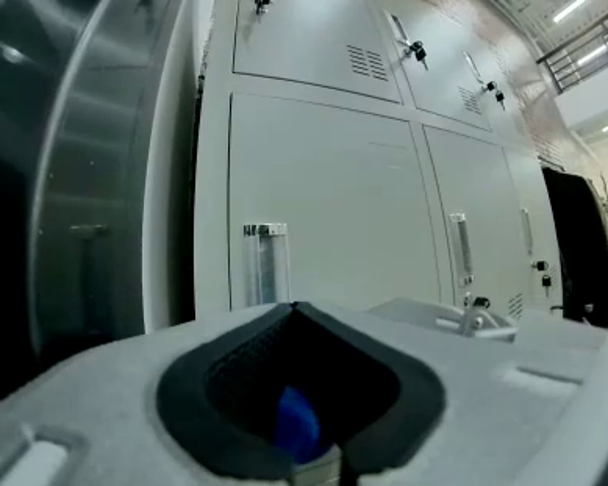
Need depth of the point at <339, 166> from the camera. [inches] The point at <339, 166> sits 10.2 inches from the camera.
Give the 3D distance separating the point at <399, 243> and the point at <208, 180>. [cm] The straight-line distance between the point at <399, 243> and the point at <208, 180> is 22.7 centimetres.
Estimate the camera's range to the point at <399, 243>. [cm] The distance between the lens and the point at <399, 243> is 28.0 centimetres.
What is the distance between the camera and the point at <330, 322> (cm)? The distance from the camera to the point at <330, 322> is 9.1 centimetres.
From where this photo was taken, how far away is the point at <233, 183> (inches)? From where the picture was taken, the point at <233, 183> is about 8.5 inches away.
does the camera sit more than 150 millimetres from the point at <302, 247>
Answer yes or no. Yes.
